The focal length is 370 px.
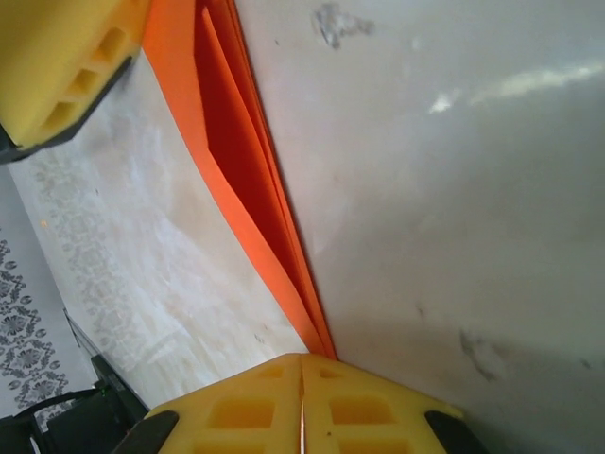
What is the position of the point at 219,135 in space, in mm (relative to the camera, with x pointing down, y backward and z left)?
(-22, -87, 19)

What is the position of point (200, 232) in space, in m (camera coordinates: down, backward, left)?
(0.000, -0.118, 0.032)

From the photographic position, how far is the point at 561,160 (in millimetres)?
42

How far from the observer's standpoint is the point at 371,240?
0.219ft

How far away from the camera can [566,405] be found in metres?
0.05

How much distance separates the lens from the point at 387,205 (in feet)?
0.20

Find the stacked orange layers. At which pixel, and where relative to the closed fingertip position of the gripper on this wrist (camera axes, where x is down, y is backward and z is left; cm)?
(242, 160), offset (-5.1, 0.9, 1.4)

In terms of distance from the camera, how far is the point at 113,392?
35.9 centimetres

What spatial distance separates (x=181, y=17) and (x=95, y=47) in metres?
0.02

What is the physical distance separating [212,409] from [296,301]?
3.0 cm

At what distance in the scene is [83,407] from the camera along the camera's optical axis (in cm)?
34.3

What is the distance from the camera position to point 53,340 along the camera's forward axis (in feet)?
1.95

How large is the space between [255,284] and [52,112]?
0.220 ft

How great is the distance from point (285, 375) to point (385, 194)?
0.140 feet

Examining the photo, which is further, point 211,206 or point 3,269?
point 3,269

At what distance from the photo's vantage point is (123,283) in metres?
0.22

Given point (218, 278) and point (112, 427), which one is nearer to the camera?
point (218, 278)

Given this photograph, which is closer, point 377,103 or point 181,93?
point 377,103
